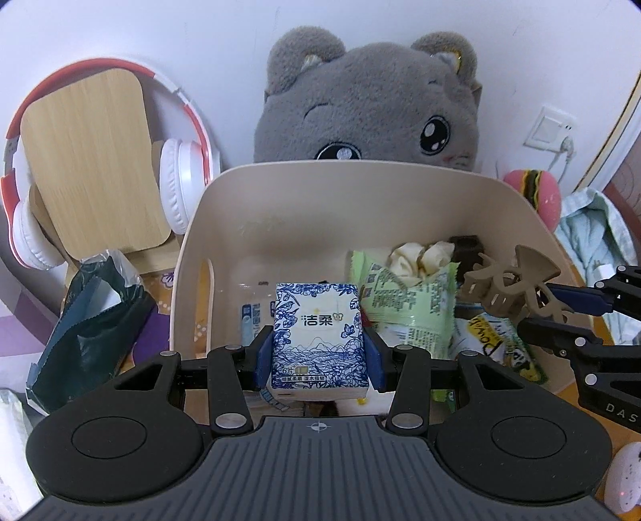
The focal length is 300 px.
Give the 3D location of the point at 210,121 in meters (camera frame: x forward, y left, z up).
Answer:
(0.258, 0.110, 0.141)

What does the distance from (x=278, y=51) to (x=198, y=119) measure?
0.085m

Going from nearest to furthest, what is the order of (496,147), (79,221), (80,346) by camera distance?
(80,346) → (79,221) → (496,147)

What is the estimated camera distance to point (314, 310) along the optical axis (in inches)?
5.88

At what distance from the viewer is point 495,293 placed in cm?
18.0

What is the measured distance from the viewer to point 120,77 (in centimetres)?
16.3

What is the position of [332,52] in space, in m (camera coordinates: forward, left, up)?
(0.209, -0.010, 0.179)

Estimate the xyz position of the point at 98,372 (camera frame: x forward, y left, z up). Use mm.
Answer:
(194, 193, -94)

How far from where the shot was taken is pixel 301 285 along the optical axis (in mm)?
157

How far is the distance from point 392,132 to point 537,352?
0.773 ft

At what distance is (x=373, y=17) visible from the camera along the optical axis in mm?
206

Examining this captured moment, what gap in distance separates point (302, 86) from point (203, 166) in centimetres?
10.5

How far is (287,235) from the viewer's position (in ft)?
0.918

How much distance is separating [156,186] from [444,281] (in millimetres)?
266

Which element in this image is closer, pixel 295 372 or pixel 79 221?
pixel 295 372

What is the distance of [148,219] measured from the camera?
255 mm

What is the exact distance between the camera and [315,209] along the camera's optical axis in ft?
0.854

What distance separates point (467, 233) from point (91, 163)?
1.276 feet

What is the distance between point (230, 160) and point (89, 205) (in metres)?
0.158

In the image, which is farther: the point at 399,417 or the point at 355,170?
the point at 355,170

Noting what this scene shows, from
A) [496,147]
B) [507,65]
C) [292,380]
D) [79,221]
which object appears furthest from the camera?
[496,147]

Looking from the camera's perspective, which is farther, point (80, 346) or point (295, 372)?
point (80, 346)

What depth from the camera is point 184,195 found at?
22.1 cm
